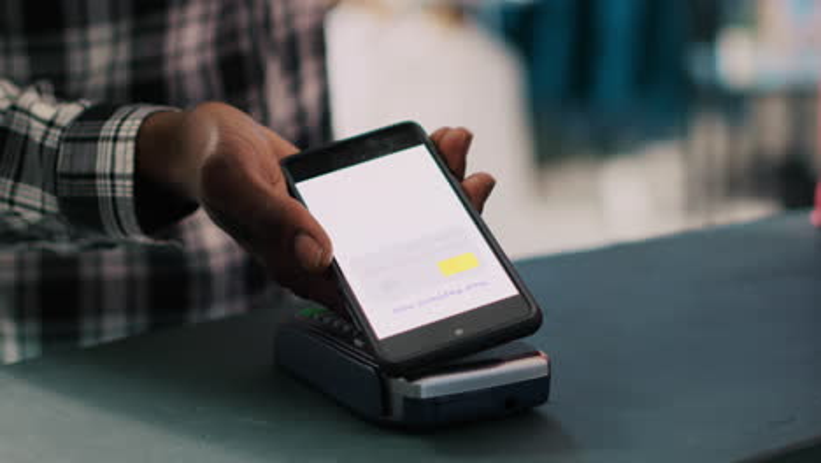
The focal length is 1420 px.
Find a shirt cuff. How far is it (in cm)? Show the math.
Position in the image: (102, 169)
Edge pixels: (93, 230), (111, 106)
Span in pixels = sqrt((111 - 93)**2 + (230 - 106)**2) = 125 px
Real span ~ 7.2 cm
Depth = focal length * real span / span in pixels = 1420 * 7.2 / 125 = 81.8 cm
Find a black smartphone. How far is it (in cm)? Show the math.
Position in the image: (411, 249)
Edge pixels: (332, 144), (485, 348)
Span in pixels = sqrt((485 - 332)**2 + (348 - 144)**2) = 255 px
Real span ~ 12.1 cm
Depth = focal length * real span / span in pixels = 1420 * 12.1 / 255 = 67.4 cm
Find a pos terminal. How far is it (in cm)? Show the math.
Position in the image: (414, 393)
Edge pixels: (274, 351), (544, 397)
Span in pixels = sqrt((544 - 274)**2 + (397 - 351)**2) = 274 px
Real span ~ 11.9 cm
Depth = focal length * real span / span in pixels = 1420 * 11.9 / 274 = 61.7 cm
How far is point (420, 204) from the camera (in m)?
0.699
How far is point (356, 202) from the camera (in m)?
0.696
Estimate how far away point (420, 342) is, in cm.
62.9
